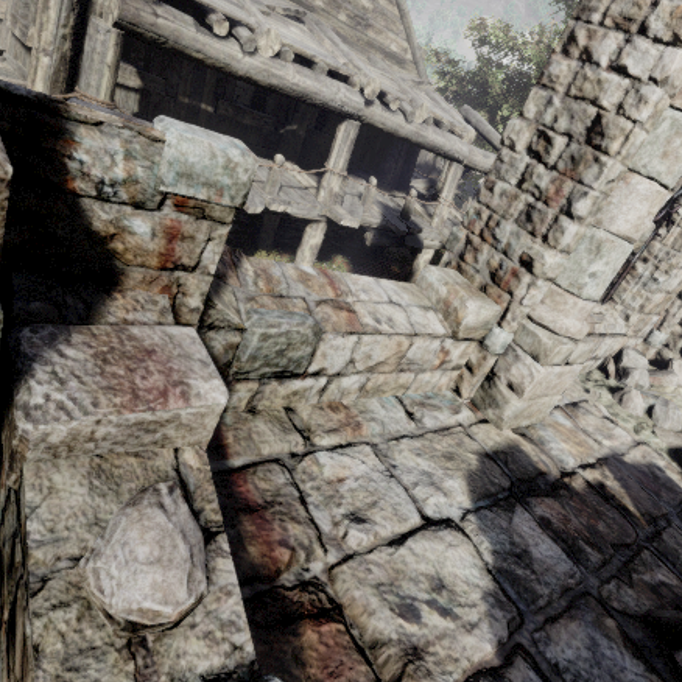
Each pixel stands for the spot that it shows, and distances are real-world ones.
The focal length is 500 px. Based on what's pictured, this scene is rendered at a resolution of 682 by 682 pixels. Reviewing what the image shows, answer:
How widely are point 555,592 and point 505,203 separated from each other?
12.4 feet

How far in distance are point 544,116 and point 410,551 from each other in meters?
4.38

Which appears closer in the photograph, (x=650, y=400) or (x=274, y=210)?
(x=650, y=400)

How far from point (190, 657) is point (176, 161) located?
82.0 inches

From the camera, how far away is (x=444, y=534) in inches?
153

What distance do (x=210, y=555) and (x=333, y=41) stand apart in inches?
418

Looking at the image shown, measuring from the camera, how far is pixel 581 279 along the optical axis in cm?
497

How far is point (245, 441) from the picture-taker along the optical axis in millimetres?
3961

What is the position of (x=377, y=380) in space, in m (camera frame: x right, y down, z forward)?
(0.39, 0.39, 4.98)

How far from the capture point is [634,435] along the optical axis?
22.8 feet

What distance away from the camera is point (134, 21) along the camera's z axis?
7.00 meters

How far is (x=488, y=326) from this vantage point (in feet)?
17.5

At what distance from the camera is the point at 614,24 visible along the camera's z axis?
4335mm

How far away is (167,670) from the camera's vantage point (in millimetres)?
1843

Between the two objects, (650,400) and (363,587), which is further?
(650,400)

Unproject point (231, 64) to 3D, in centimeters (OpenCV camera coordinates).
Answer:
(-171, -441, 804)

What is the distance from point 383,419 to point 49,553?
333cm

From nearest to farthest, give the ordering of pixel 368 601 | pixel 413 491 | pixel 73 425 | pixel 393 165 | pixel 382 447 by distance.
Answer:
1. pixel 73 425
2. pixel 368 601
3. pixel 413 491
4. pixel 382 447
5. pixel 393 165

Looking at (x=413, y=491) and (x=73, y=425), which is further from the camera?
(x=413, y=491)

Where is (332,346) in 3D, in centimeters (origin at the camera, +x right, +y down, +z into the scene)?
(-5, 4, 431)

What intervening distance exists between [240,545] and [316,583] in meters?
0.53

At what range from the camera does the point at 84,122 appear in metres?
2.20

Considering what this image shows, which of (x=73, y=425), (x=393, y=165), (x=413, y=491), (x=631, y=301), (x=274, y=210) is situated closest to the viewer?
(x=73, y=425)
